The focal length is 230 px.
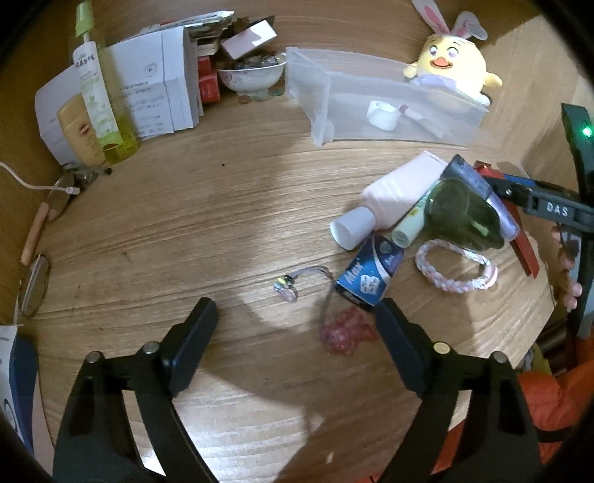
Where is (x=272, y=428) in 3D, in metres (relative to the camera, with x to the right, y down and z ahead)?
(-0.012, 0.093, 0.083)

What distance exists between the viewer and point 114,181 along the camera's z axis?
0.598 ft

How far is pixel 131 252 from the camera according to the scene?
13.7 cm

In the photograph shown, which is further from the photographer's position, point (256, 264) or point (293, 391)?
point (256, 264)

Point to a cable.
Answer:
[72, 191]

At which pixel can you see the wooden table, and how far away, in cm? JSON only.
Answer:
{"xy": [186, 223], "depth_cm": 15.3}

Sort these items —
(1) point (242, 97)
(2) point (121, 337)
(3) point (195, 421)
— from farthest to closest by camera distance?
(1) point (242, 97)
(2) point (121, 337)
(3) point (195, 421)

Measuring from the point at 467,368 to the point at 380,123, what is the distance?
230mm

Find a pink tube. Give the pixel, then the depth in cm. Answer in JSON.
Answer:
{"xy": [397, 193], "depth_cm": 15.4}

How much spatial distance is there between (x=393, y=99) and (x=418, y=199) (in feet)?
0.362

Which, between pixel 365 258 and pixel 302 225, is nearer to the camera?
pixel 365 258

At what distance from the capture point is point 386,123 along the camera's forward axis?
0.680 feet

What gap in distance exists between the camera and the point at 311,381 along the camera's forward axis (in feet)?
0.325

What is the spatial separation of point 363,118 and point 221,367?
9.34 inches

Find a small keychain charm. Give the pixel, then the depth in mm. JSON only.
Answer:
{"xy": [285, 290], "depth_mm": 128}

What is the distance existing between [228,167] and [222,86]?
0.647 ft

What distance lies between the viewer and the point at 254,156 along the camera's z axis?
200 millimetres

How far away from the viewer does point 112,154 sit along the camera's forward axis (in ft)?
0.623

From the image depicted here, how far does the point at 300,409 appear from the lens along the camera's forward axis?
0.295ft

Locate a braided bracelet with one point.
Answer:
[453, 268]

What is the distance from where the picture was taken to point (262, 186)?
0.177 meters

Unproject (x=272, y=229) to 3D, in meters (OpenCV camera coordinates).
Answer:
(-0.016, -0.007, 0.153)
